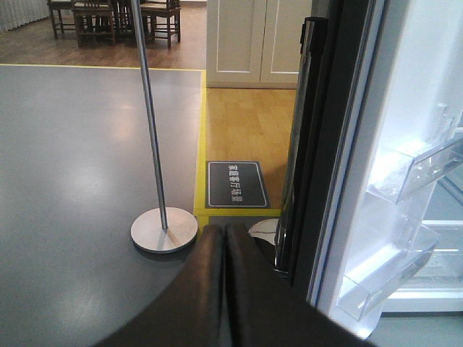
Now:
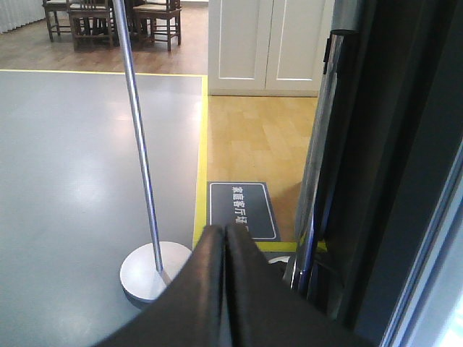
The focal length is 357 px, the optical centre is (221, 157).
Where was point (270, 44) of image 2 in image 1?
[264, 39]
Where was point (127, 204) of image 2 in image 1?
[134, 179]
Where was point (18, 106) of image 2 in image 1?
[29, 97]
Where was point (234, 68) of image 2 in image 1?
[230, 62]
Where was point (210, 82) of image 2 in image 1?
[208, 75]
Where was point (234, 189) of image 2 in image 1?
[230, 167]
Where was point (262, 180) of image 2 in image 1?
[256, 159]
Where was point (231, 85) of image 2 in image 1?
[228, 78]
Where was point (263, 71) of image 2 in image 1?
[258, 65]
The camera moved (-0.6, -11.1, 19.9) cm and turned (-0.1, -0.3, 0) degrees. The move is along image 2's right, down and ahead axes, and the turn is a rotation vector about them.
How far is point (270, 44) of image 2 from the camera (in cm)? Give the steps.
Match in image 1: (264, 39)
Lens distortion: small
Without the rotation = (264, 39) rotated by (0.1, 0.3, 0) degrees = (266, 38)
Shift in y = 38 − 44 = -6 px, too small to triangulate
Depth by eye ≈ 287.7 cm
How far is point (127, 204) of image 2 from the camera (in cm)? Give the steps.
Match in image 1: (134, 179)
Lens distortion: small
Without the rotation = (134, 179) rotated by (0.1, 0.3, 0) degrees = (136, 178)
Shift in y = 178 − 204 = -26 px
Pixels from centre = 178 − 157 = 21 px
Depth = (focal length × move down − pixels from centre × move ahead) ÷ shift = (357 × (-11.1) − 21 × 19.9) ÷ (-26) = (-3962.7 − 417.9) ÷ (-26) = -4380.6 ÷ (-26) = 168.5 cm
